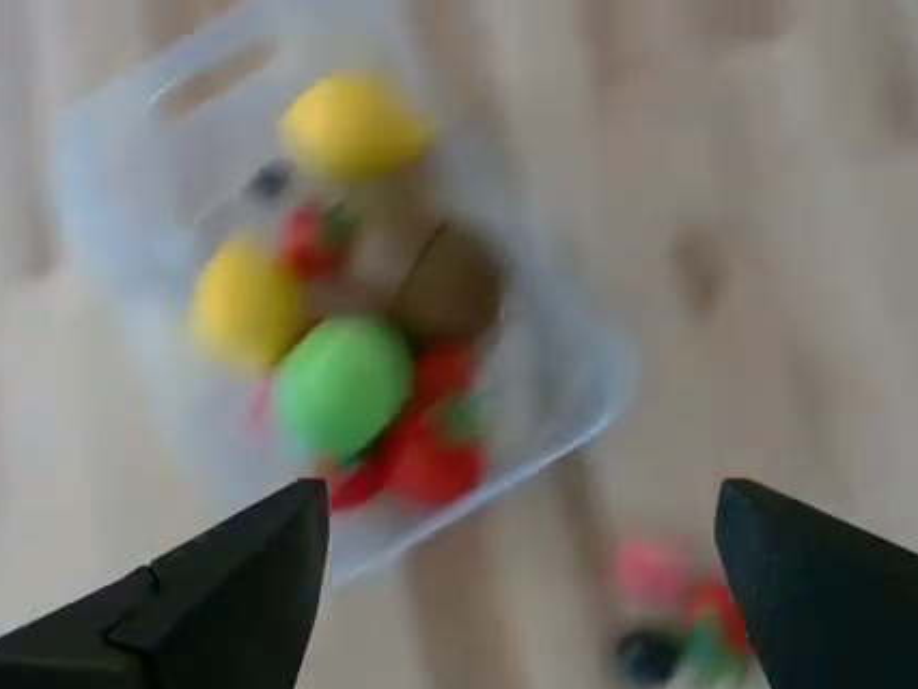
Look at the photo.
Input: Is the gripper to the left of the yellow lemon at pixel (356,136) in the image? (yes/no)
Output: no
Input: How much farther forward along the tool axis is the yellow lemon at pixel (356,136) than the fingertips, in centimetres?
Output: 20.3 cm
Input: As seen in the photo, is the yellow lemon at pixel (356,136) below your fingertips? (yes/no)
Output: no
